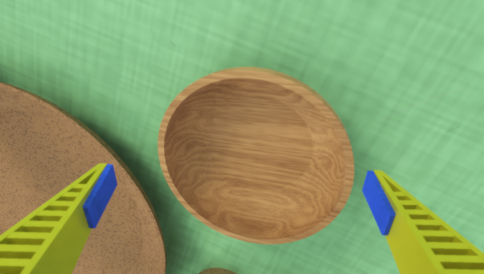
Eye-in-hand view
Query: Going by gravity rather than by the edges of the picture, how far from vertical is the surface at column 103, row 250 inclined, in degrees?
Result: About 90 deg.
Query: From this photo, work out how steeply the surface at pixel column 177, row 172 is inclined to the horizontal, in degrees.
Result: About 79 deg.
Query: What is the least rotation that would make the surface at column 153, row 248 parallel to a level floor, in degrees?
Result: About 28 deg.
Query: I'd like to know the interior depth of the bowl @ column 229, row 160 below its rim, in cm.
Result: About 2.3 centimeters.
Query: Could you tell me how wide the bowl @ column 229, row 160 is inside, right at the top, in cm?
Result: About 9.1 centimeters.
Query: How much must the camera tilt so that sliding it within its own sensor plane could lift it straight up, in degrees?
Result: About 59 deg.
